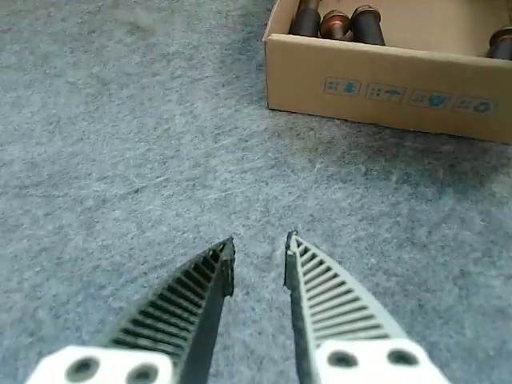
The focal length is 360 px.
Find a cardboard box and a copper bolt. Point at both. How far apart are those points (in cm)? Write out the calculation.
Cardboard box: at (433, 82), depth: about 17.6 cm
Copper bolt: at (334, 26), depth: about 23.7 cm
Offset across the image: about 6.5 cm
Depth offset = 23.7 - 17.6 = 6.1 cm
Distance = sqrt(offset across the image^2 + depth offset^2) = sqrt(6.5^2 + 6.1^2) = 8.9 cm
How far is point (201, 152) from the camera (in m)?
0.212
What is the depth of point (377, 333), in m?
0.083
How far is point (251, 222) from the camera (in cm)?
18.6
